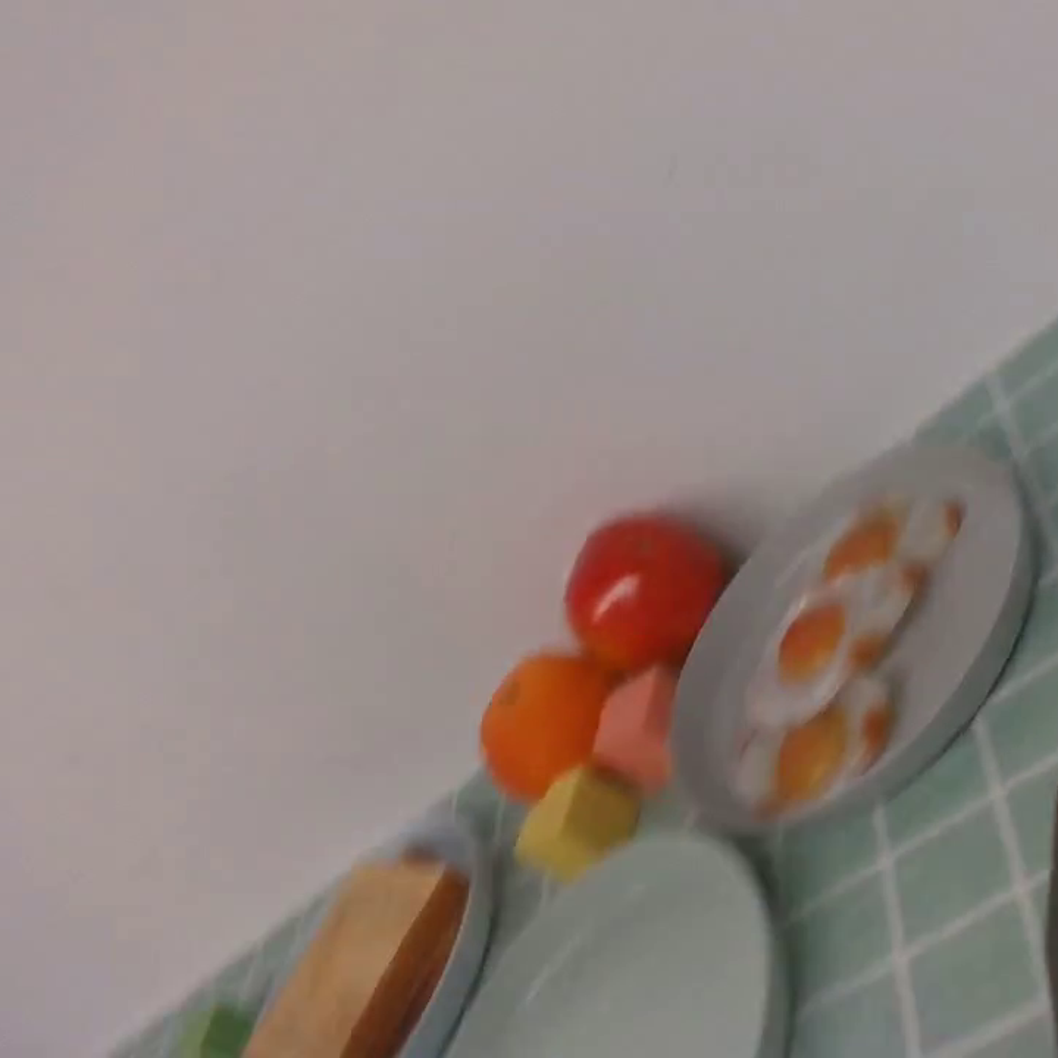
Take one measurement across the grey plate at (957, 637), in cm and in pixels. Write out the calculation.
Actual span ~ 18.6 cm
Edges: (701, 816), (1007, 471)
Apparent span = sqrt((1007 - 701)**2 + (816 - 471)**2) = 461 px
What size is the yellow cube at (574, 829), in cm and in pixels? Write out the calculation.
Actual span ~ 4.9 cm
Edges: (542, 868), (615, 782)
Apparent span = sqrt((615 - 542)**2 + (868 - 782)**2) = 113 px
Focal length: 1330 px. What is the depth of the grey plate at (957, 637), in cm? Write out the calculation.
Depth = focal length * actual span / apparent span = 1330 * 18.6 / 461 = 53.7 cm
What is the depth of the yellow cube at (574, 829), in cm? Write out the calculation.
Depth = focal length * actual span / apparent span = 1330 * 4.9 / 113 = 57.7 cm
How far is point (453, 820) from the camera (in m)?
0.725
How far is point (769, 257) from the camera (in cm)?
57.5
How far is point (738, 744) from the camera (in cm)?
56.7
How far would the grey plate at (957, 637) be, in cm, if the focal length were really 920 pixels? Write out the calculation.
Depth = focal length * actual span / apparent span = 920 * 18.6 / 461 = 37.1 cm
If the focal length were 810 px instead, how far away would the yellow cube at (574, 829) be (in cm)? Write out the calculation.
Depth = focal length * actual span / apparent span = 810 * 4.9 / 113 = 35.1 cm
